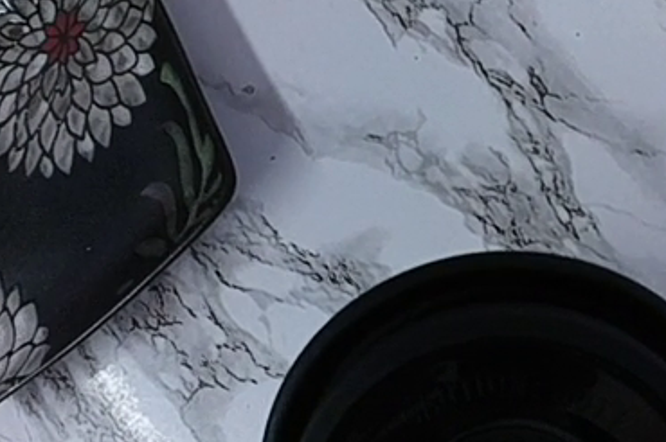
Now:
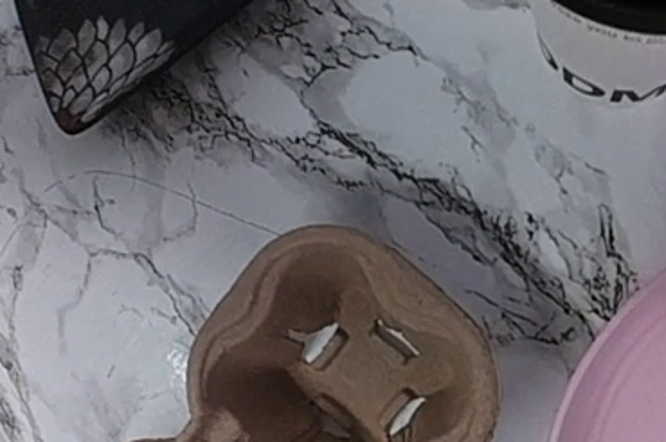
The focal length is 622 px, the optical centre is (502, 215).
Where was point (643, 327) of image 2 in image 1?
out of view
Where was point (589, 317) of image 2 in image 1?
out of view
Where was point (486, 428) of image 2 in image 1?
out of view
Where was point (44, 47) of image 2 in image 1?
out of view
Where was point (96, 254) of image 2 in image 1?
out of view
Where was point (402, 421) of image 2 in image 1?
out of view
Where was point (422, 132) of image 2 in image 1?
out of view
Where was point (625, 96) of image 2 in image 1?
out of view
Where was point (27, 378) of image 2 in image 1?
out of view
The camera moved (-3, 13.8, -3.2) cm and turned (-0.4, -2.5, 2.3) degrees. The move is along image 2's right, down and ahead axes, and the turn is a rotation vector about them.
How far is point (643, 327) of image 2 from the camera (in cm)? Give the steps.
Match in image 1: out of view, so can't triangulate
Depth by eye: about 22.5 cm
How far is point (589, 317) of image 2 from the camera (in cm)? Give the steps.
Match in image 1: out of view, so can't triangulate
Depth by eye: about 24.3 cm
